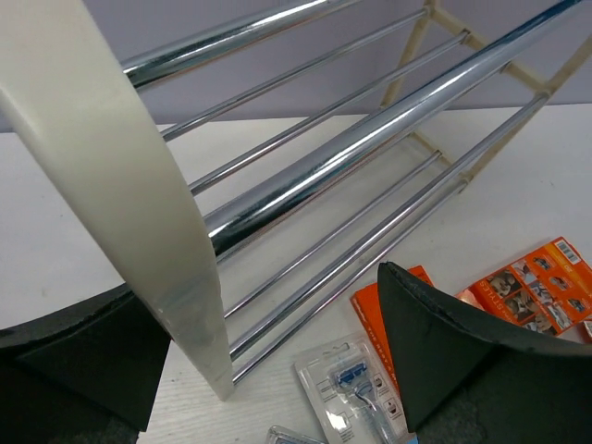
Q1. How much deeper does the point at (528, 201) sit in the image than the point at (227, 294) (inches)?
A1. About 5.2 inches.

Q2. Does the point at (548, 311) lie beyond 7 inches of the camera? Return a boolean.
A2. True

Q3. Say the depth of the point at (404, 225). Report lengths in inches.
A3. About 20.1 inches.

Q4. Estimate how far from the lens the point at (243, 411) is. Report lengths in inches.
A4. About 14.8 inches.

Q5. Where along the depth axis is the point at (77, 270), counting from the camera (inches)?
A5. About 16.7 inches.

